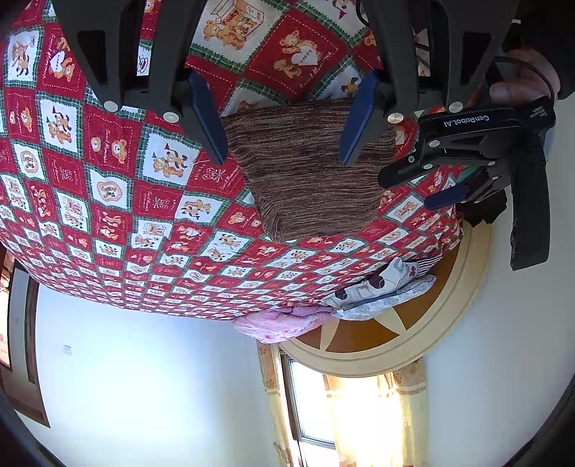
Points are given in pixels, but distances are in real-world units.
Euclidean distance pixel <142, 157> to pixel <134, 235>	23 centimetres
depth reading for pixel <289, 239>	39 centimetres
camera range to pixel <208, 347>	188 centimetres
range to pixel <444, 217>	52 centimetres
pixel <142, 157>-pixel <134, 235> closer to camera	pixel <142, 157>
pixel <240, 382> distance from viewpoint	186 centimetres
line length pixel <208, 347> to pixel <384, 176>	234 centimetres
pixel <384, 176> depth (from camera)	15 centimetres
